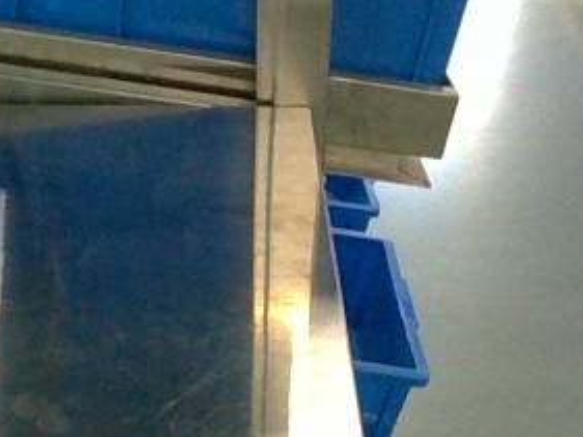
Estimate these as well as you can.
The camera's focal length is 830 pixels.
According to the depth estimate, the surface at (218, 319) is 47.7 cm from the camera.
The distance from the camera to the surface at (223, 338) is 46.1 cm.
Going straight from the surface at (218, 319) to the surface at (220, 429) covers 9.1 cm.
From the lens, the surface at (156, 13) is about 80.1 cm away.
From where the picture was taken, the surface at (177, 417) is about 40.4 cm away.
